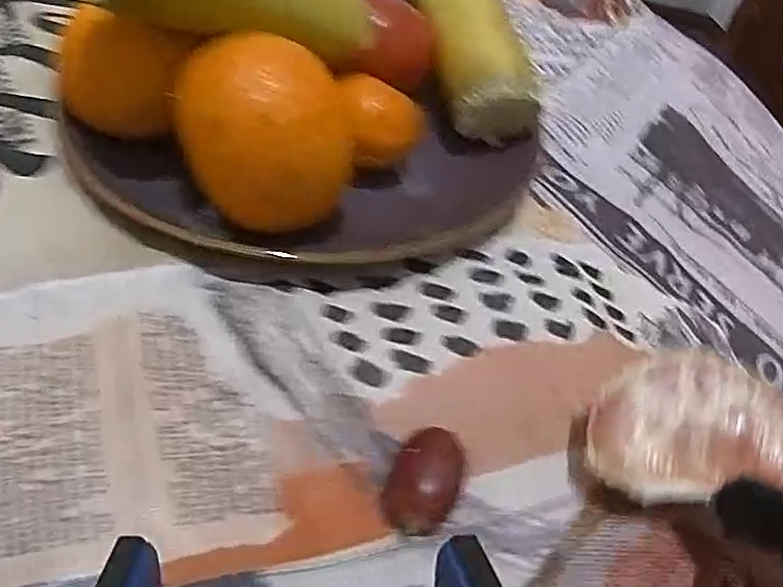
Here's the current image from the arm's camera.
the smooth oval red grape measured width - 20mm
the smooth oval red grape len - 29mm
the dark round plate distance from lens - 217mm
